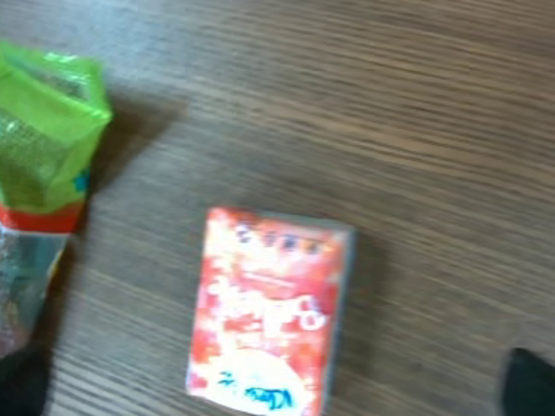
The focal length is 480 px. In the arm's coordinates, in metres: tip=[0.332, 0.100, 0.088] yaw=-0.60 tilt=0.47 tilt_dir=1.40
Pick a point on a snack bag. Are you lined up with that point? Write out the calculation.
Snack bag: pixel (277, 255)
Where the gripper would land: (319, 294)
Error right in the picture ≈ -0.015 m
Error up in the picture ≈ 0.013 m
Picture right, in the arm's axes = (cos(yaw), sin(yaw)) = (cos(-0.60), sin(-0.60)) = (0.825, -0.565)
Picture up, in the arm's axes = (-sin(yaw), cos(yaw)) = (0.565, 0.825)
Move = error right × picture right + error up × picture up = -0.015 × (0.825, -0.565) + 0.013 × (0.565, 0.825) = (-0.005, 0.019) m
New position = tip + move = (0.332, 0.100) + (-0.005, 0.019) = (0.327, 0.119) m
Length of the move = √((-0.005)² + 0.019²) = 0.01965 m
Lined up (within 0.02 m)? 0.01965 < 0.02, so yes
